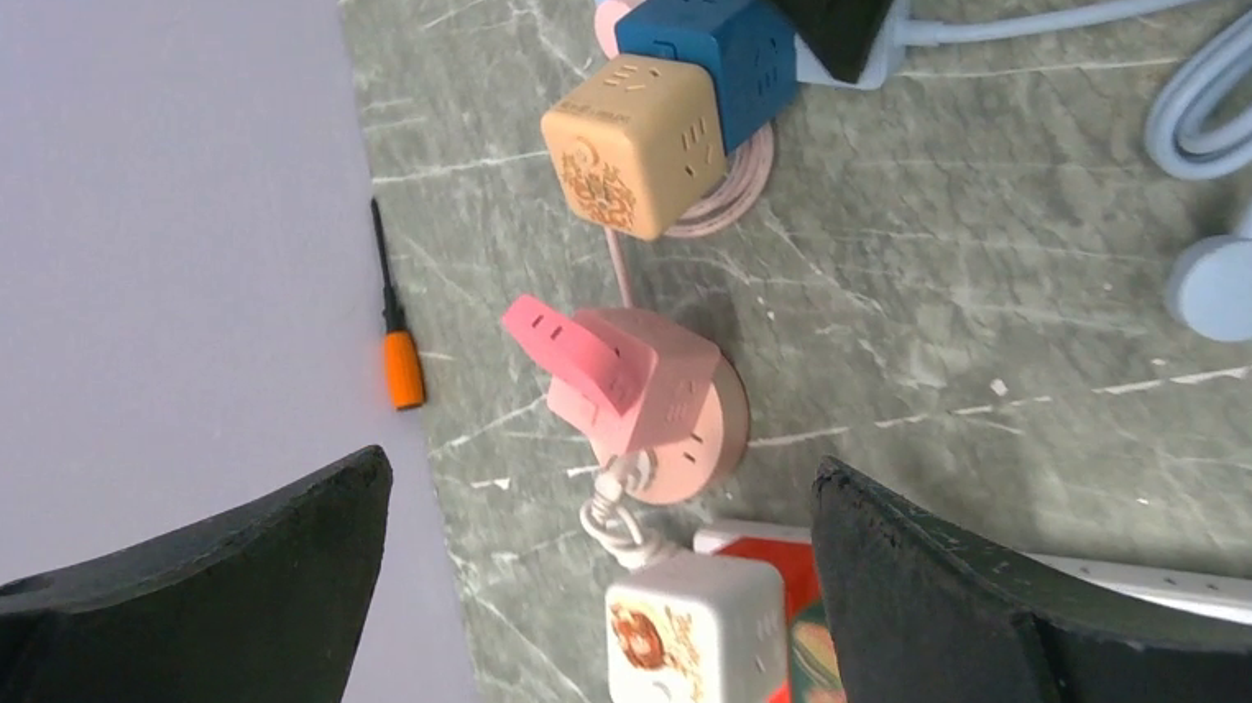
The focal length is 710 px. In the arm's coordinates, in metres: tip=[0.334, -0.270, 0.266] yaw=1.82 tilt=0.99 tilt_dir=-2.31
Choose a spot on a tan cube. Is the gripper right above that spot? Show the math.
Tan cube: pixel (633, 133)
Going straight down, the gripper lands at: (950, 376)
Gap right in the image ≈ -0.089 m
Gap up in the image ≈ 0.100 m
Image right, in the arm's axes = (cos(yaw), sin(yaw)) = (cos(1.82), sin(1.82)) = (-0.247, 0.969)
Image up, in the arm's axes = (-sin(yaw), cos(yaw)) = (-0.969, -0.247)
Move = gap right × image right + gap up × image up = -0.089 × (-0.247, 0.969) + 0.100 × (-0.969, -0.247) = (-0.075, -0.111) m
Target = tip + move = (0.334, -0.270) + (-0.075, -0.111) = (0.259, -0.381) m
Distance to move = √((-0.075)² + (-0.111)²) = 0.134 m
Lined up (within 0.02 m)? 0.134 ≥ 0.02, so no
